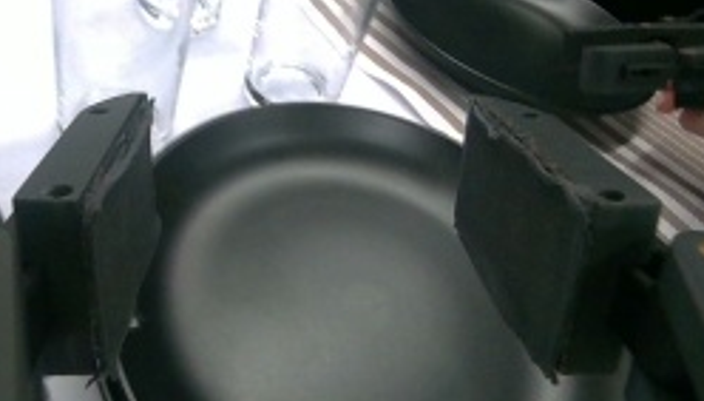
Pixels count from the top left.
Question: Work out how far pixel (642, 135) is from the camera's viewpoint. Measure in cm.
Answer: 46.0

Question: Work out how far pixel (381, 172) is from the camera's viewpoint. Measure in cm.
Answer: 31.7

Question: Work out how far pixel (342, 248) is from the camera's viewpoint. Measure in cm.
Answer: 28.1

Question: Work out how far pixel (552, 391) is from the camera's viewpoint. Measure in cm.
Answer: 25.5

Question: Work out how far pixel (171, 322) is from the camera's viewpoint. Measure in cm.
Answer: 22.1

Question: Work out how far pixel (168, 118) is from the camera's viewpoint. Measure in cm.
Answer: 28.9

